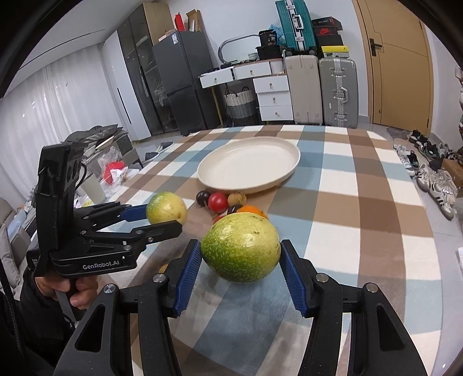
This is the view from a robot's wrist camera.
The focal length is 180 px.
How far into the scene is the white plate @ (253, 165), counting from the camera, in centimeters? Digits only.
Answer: 34.4
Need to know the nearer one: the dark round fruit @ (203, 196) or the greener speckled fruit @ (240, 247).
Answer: greener speckled fruit
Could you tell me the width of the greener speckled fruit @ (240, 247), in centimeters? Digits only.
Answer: 4.5
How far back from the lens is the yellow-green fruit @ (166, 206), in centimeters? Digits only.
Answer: 17.7
